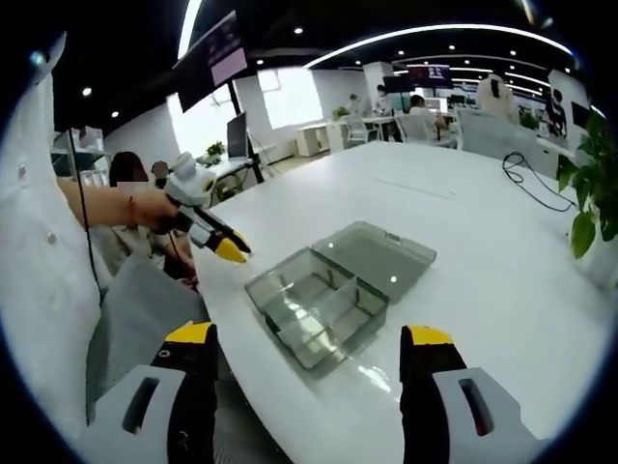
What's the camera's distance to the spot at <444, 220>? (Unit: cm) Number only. 35.3
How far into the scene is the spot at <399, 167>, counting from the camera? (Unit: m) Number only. 0.662
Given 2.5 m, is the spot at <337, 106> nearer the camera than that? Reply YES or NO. NO
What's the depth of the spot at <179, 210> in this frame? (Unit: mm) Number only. 263
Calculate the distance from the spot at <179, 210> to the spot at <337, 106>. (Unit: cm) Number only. 638.1
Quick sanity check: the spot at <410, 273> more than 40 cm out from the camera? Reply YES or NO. NO
